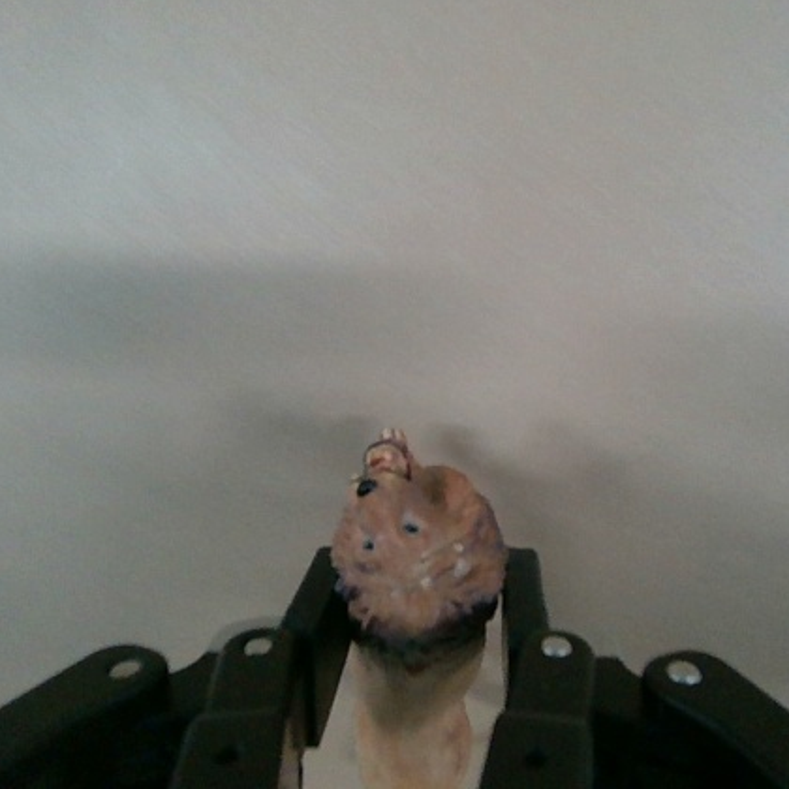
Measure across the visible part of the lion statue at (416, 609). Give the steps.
True size ≈ 2.7 cm
Endpoints: (348, 609), (496, 609)
Size in pixels = 496 - 348 = 148 px
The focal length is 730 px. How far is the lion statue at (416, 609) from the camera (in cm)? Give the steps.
Depth = focal length × true size / size in pixels = 730 × 2.7 / 148 = 13.3 cm
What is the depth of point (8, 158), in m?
0.220
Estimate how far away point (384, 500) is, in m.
0.126
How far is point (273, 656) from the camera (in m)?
0.116
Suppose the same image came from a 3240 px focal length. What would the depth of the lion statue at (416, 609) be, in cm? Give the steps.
Depth = focal length × true size / size in pixels = 3240 × 2.7 / 148 = 59.1 cm
